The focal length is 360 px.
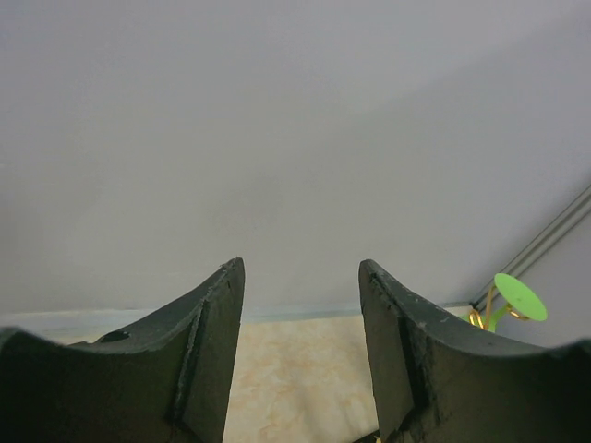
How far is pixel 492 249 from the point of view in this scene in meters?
0.777

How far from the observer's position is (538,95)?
0.504 meters

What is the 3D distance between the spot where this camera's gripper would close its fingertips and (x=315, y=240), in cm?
42.4

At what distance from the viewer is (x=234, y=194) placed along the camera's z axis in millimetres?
463

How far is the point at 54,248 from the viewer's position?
435 millimetres

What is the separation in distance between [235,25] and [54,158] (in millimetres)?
224

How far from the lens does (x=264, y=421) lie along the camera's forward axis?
19.94 inches

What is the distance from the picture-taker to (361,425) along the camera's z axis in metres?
0.552

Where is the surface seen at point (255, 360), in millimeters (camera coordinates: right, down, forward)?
(-71, 220, 571)

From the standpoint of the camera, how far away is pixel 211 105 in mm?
375

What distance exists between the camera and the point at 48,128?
0.340m

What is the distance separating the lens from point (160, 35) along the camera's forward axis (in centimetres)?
31.6

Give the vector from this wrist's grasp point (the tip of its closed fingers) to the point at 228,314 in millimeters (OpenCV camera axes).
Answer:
(-24, 11, -32)

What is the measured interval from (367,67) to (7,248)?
18.18 inches

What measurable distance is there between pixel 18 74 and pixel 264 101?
21.9 centimetres

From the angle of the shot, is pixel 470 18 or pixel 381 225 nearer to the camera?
pixel 470 18

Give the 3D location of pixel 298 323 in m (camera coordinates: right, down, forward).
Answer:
(-0.003, 0.185, 0.657)

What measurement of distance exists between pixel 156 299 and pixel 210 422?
1.652ft

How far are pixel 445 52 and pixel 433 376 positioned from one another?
437 mm

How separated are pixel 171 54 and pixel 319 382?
0.509 m

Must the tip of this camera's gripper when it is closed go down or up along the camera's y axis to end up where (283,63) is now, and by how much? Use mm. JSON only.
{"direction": "up", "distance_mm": 181}

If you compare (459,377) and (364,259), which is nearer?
(459,377)

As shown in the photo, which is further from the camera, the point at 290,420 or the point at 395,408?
the point at 290,420

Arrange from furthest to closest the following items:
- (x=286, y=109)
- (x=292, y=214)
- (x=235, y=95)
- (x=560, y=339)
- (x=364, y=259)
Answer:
(x=560, y=339) > (x=364, y=259) > (x=292, y=214) > (x=286, y=109) > (x=235, y=95)

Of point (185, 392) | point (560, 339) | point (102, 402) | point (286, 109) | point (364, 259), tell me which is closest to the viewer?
point (102, 402)

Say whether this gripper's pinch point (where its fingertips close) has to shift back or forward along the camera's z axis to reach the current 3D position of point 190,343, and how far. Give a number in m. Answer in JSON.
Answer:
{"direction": "back", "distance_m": 0.069}

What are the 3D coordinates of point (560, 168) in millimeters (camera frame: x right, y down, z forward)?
(473, -97, 647)
